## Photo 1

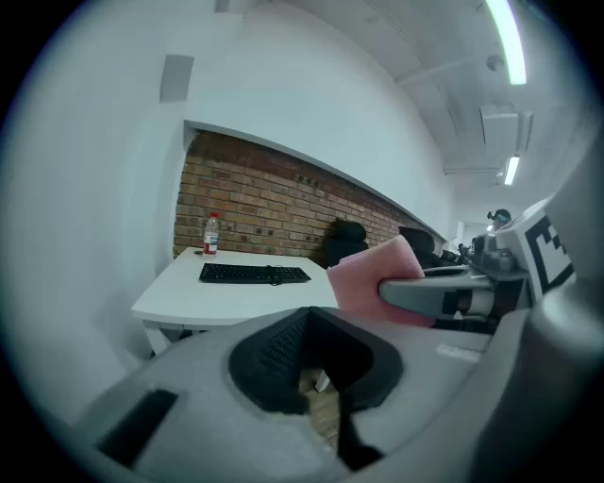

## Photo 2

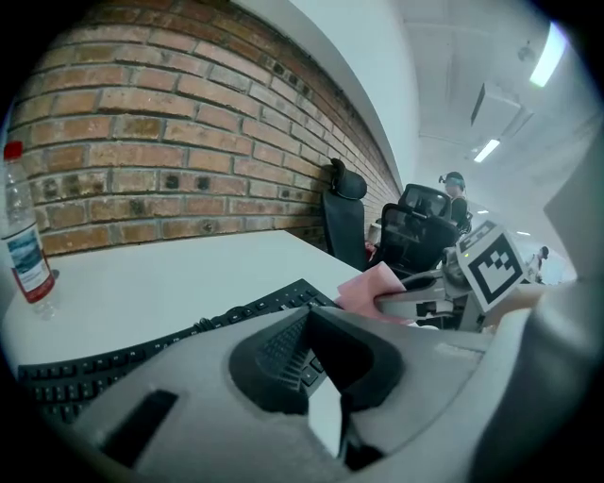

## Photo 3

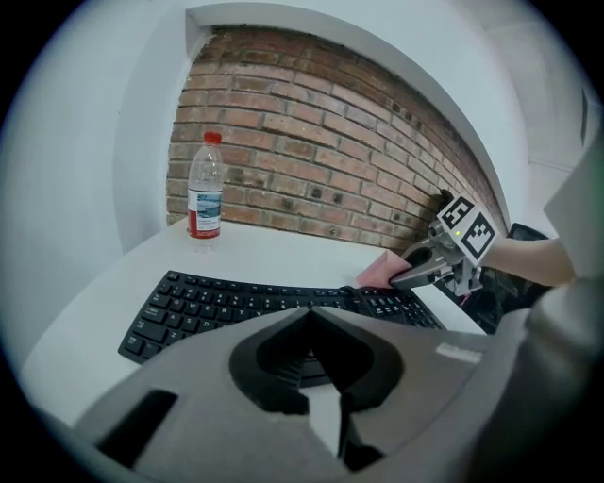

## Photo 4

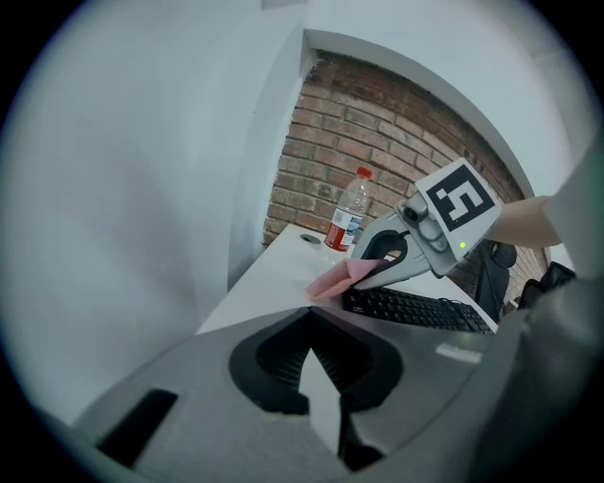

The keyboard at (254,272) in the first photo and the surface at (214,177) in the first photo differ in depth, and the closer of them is the keyboard at (254,272) in the first photo.
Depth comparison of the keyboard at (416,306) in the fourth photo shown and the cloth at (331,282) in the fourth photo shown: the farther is the keyboard.
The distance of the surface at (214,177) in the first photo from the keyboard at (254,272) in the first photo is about 61.0 centimetres.
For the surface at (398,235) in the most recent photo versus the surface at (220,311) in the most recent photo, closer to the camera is the surface at (220,311) in the most recent photo.
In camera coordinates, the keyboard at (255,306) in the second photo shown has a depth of 16.8 centimetres.
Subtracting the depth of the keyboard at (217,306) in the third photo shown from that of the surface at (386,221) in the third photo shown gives 41.0 centimetres.
